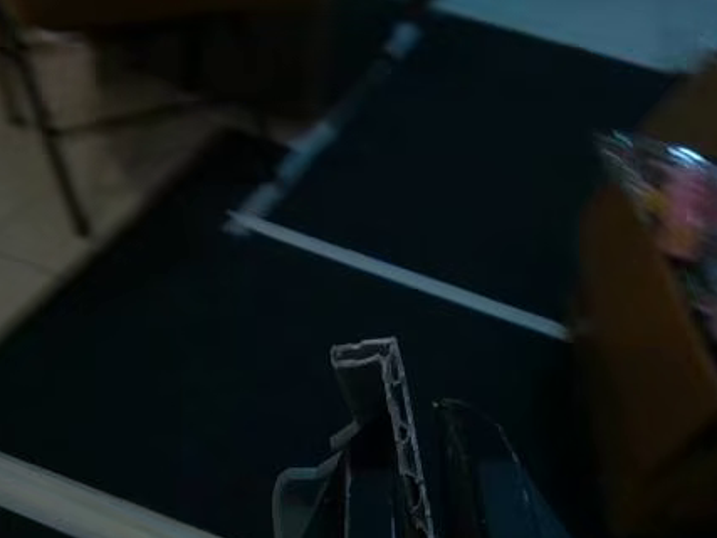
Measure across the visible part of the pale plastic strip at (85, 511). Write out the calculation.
Actual size ≈ 6.1 cm
Endpoints: (75, 537), (94, 490)
Size in pixels = √((94 - 75)² + (537 - 490)²) = 51 px
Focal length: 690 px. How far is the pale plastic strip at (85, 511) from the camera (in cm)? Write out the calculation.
Distance from the camera = focal length × actual size / size in pixels = 690 × 6.1 / 51 = 82.5 cm
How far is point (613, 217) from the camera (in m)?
0.978
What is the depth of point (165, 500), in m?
0.885
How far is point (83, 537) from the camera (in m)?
0.834
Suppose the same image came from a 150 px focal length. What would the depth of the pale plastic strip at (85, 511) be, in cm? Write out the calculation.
Distance from the camera = focal length × actual size / size in pixels = 150 × 6.1 / 51 = 17.9 cm
